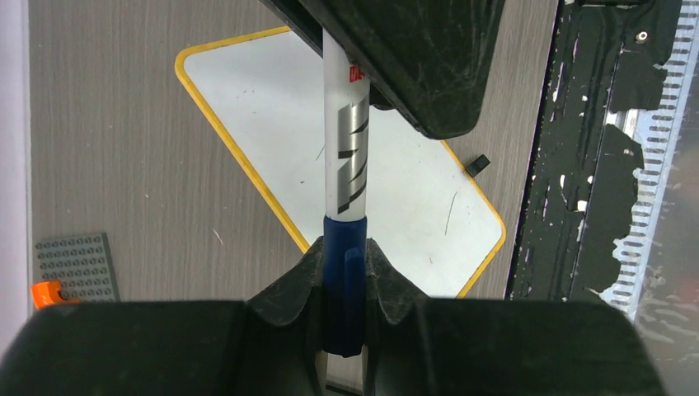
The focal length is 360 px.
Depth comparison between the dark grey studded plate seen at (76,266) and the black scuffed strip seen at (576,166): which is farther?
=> The dark grey studded plate.
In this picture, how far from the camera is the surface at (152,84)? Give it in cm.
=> 48.2 cm.
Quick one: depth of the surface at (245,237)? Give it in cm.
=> 47.8 cm.
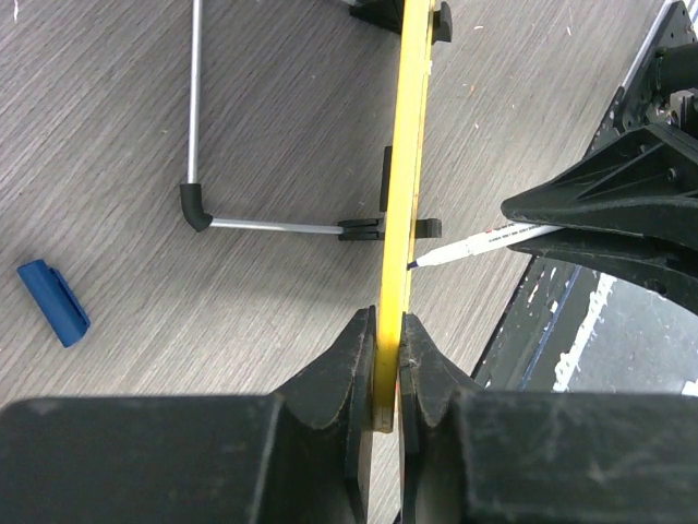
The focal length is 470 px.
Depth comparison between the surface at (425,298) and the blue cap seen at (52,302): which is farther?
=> The surface at (425,298).
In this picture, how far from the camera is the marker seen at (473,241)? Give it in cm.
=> 23.7 cm.
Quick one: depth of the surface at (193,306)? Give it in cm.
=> 27.1 cm.
